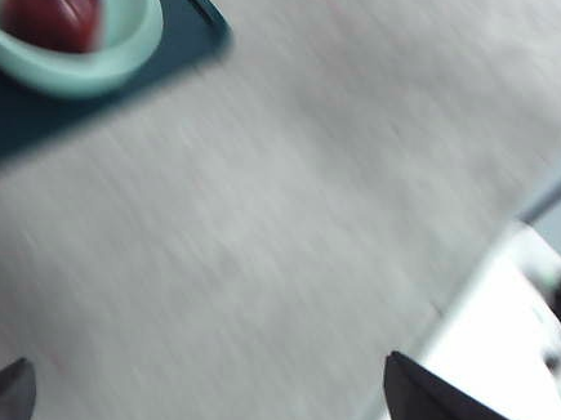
alignment offset from the gripper axis to the plum: Left 9.7 centimeters, up 7.3 centimeters
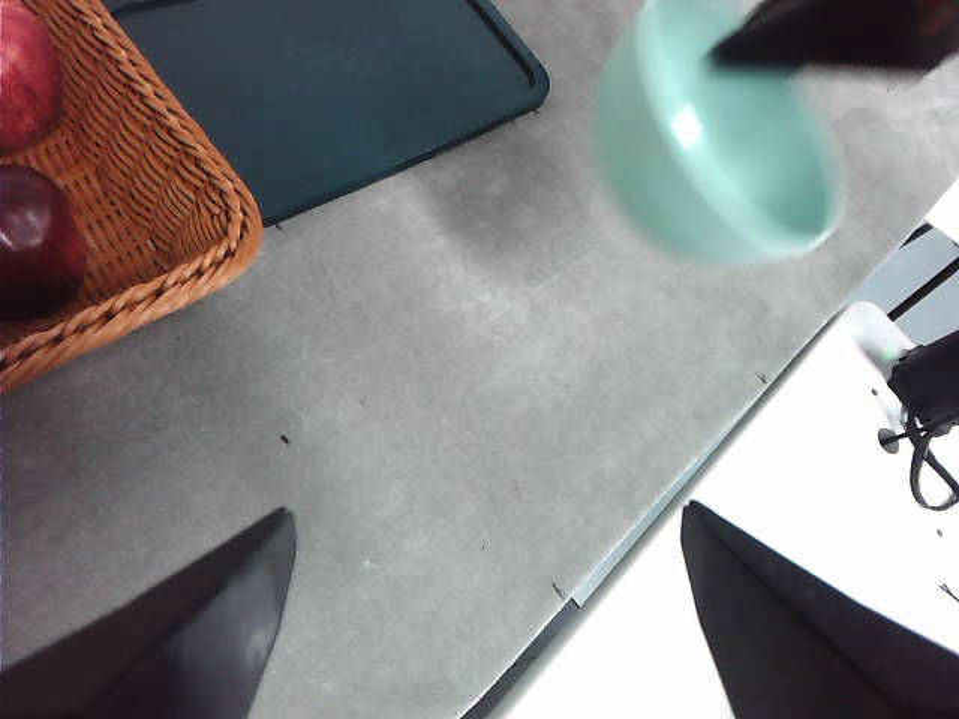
alignment offset from the gripper axis to the plum: Left 18.0 centimeters, up 2.1 centimeters
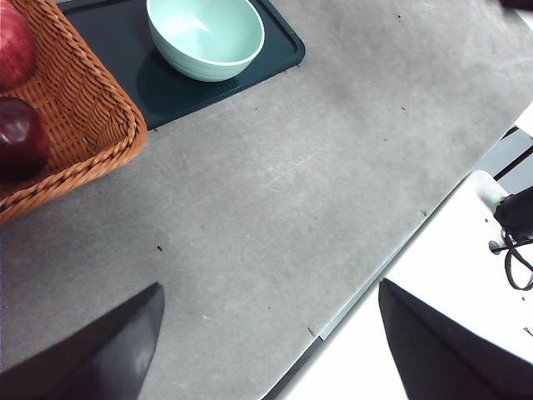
alignment offset from the gripper axis to the plum: Left 18.1 centimeters, up 1.8 centimeters
